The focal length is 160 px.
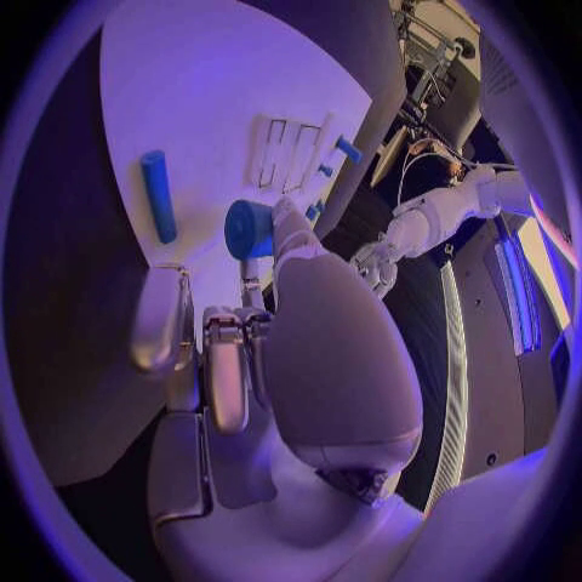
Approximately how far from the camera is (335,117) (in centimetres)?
17.2

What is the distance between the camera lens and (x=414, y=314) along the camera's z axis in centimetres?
131.6

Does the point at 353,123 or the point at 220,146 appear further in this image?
the point at 353,123

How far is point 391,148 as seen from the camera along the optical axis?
1.163m

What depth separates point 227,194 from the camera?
0.136 m

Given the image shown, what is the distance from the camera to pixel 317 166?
22.2 cm

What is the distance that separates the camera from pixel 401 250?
1.034 feet

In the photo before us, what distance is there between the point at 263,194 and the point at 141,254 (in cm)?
13.7

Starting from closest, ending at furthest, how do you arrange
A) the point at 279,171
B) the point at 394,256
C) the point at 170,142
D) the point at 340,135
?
1. the point at 170,142
2. the point at 279,171
3. the point at 340,135
4. the point at 394,256

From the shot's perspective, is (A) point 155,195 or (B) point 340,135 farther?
(B) point 340,135

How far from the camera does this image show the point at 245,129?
0.104 metres

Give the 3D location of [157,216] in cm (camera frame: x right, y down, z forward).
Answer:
(-8.1, -3.7, 7.9)

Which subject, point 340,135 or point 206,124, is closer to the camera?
point 206,124

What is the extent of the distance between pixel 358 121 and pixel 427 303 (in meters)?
1.994

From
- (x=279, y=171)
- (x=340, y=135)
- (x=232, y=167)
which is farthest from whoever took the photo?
(x=340, y=135)

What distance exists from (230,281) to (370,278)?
0.304m

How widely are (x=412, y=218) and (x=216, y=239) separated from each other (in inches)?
15.94

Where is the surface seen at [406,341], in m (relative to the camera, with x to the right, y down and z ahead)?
(1.024, 0.350, 1.148)

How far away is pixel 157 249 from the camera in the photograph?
104mm

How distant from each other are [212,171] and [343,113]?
0.208 m

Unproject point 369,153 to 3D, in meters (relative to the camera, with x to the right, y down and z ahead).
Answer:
(0.279, -0.371, 0.439)

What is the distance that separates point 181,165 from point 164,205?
0.027 m

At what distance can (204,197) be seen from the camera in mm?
116
